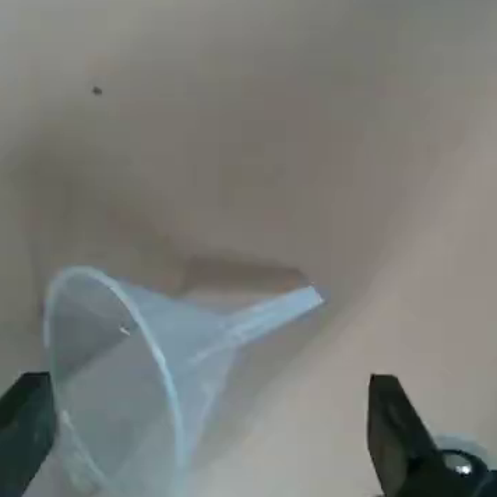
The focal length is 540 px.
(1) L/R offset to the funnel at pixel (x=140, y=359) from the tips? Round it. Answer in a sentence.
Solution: The lateral offset of the funnel from the gripper fingertips is 4 cm to the left.
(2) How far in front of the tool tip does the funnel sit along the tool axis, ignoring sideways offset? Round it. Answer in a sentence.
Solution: The remaining forward travel before the fingers are even with the funnel is 8 cm.
